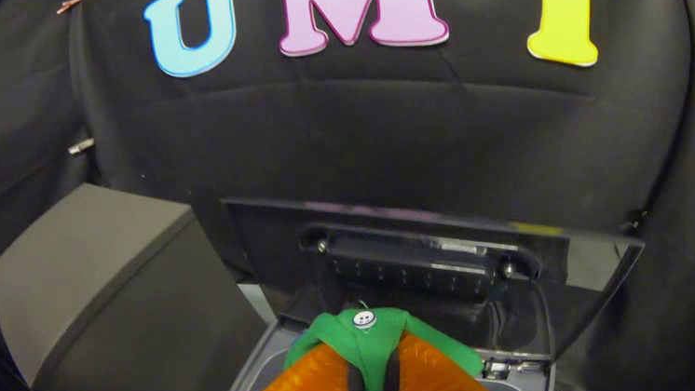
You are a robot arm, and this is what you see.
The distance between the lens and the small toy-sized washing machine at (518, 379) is 11.6 in.
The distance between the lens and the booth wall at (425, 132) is 23.9 in.
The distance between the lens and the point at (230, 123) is 28.3 in.
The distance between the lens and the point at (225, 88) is 26.1 in.
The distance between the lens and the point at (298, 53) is 22.6 in.
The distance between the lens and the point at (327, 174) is 28.9 in.
